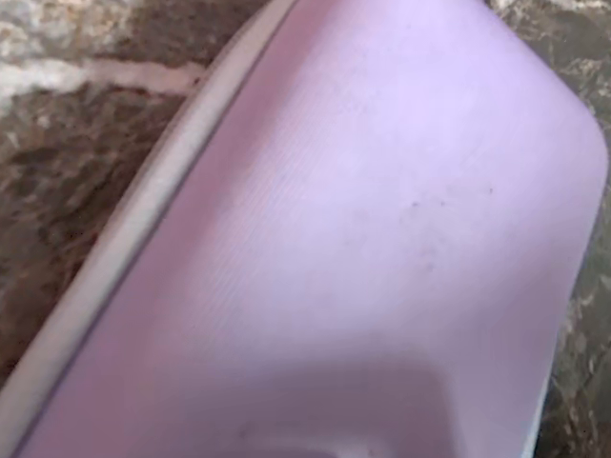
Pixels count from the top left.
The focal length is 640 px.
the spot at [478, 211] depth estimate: 0.11 m
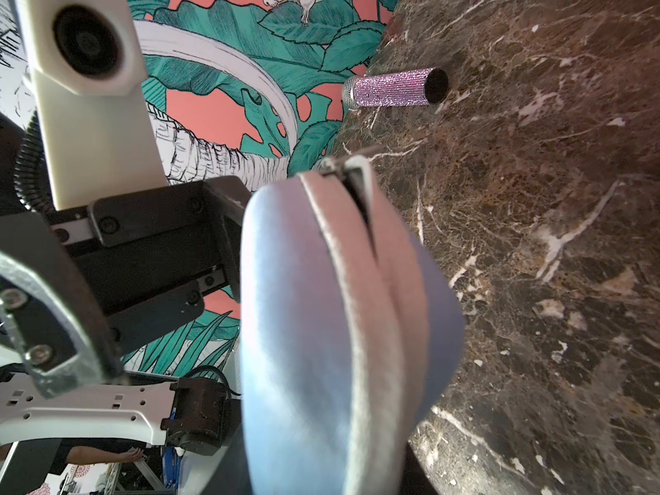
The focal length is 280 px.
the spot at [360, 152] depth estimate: 0.47 m
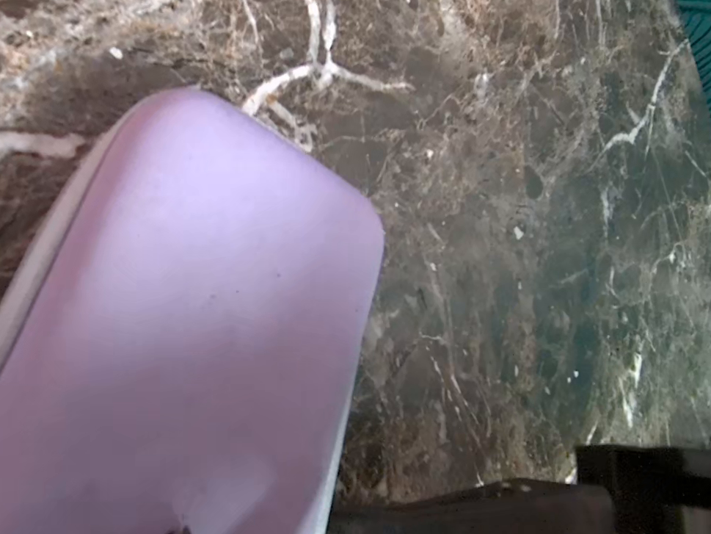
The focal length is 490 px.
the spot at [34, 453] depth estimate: 0.07 m
